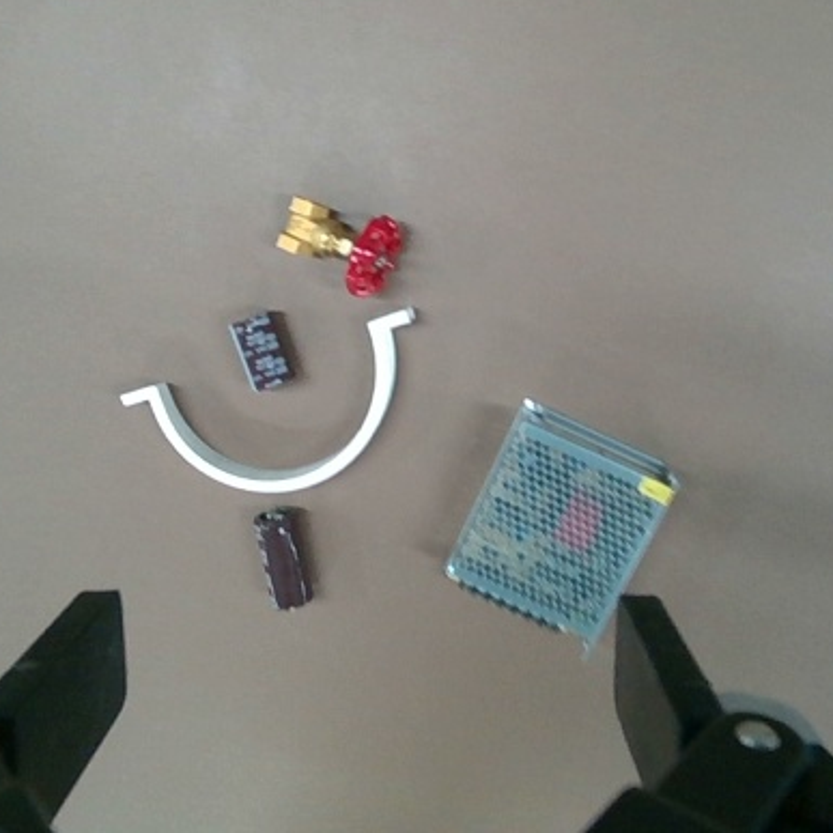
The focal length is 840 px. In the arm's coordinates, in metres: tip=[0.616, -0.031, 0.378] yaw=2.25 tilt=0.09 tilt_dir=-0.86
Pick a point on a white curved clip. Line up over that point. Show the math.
White curved clip: pixel (255, 478)
Where the gripper would land: (461, 367)
Gap right in the picture: about -0.136 m
Gap up in the picture: about -0.070 m
Picture right, in the arm's axes = (cos(yaw), sin(yaw)) = (cos(2.25), sin(2.25)) = (-0.628, 0.778)
Picture up, in the arm's axes = (-sin(yaw), cos(yaw)) = (-0.778, -0.628)
Move = gap right * picture right + gap up * picture up = -0.136 * (-0.628, 0.778) + (-0.070) * (-0.778, -0.628) = (0.140, -0.062) m
New position = tip + move = (0.616, -0.031) + (0.140, -0.062) = (0.756, -0.093) m
Distance to move = sqrt(0.140^2 + (-0.062)^2) = 0.153 m
Lined up to begin with (within 0.02 m)? 0.153 >= 0.02, so no
